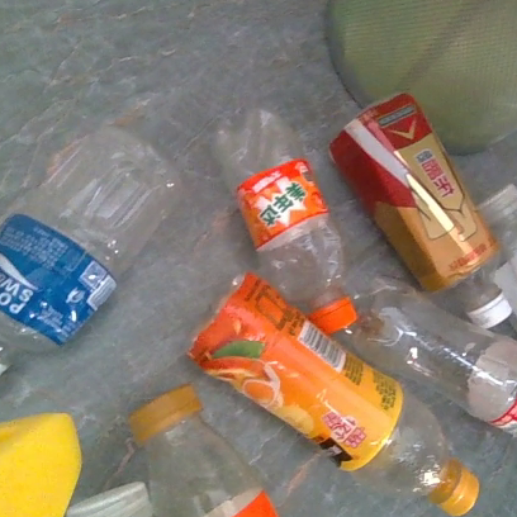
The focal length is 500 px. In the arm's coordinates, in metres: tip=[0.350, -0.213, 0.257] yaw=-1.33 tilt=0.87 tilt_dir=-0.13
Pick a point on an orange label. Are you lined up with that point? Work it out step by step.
Orange label: at (260, 346)
Where the gripper would land if lowered vertically: (179, 420)
Offset right in the image ≈ 0.038 m
Offset up in the image ≈ 0.039 m
Image right, in the arm's axes = (cos(yaw), sin(yaw)) = (cos(-1.33), sin(-1.33)) = (0.238, -0.971)
Image up, in the arm's axes = (-sin(yaw), cos(yaw)) = (0.971, 0.238)
Move = offset right * image right + offset up * image up = 0.038 * (0.238, -0.971) + 0.039 * (0.971, 0.238) = (0.047, -0.028) m
New position = tip + move = (0.350, -0.213) + (0.047, -0.028) = (0.397, -0.241) m
Length of the move = sqrt(0.047^2 + (-0.028)^2) = 0.055 m
Lined up (within 0.02 m)? 0.055 >= 0.02, so no
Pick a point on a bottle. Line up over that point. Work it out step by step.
Bottle: at (32, 287)
Where the gripper would land if lowered vertically: (179, 420)
Offset right in the image ≈ -0.079 m
Offset up in the image ≈ 0.063 m
Image right, in the arm's axes = (cos(yaw), sin(yaw)) = (cos(-1.33), sin(-1.33)) = (0.238, -0.971)
Image up, in the arm's axes = (-sin(yaw), cos(yaw)) = (0.971, 0.238)
Move = offset right * image right + offset up * image up = -0.079 * (0.238, -0.971) + 0.063 * (0.971, 0.238) = (0.042, 0.092) m
New position = tip + move = (0.350, -0.213) + (0.042, 0.092) = (0.392, -0.121) m
Length of the move = sqrt(0.042^2 + 0.092^2) = 0.101 m
Lined up already (within 0.02 m)? 0.101 >= 0.02, so no
